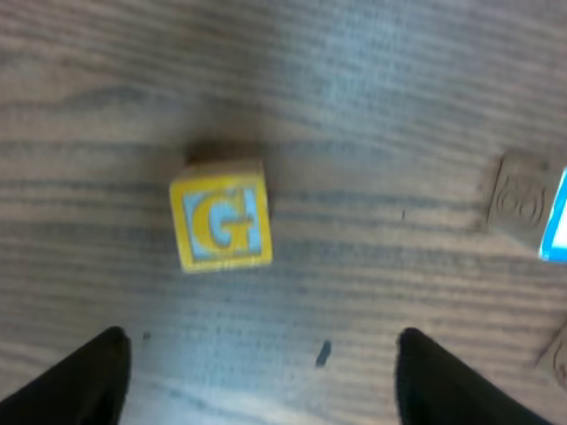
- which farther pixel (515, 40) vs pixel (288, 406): Pixel (288, 406)
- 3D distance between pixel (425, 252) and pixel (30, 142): 16 centimetres
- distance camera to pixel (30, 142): 14 centimetres
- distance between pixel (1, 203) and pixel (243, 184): 10 centimetres
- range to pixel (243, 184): 12 centimetres
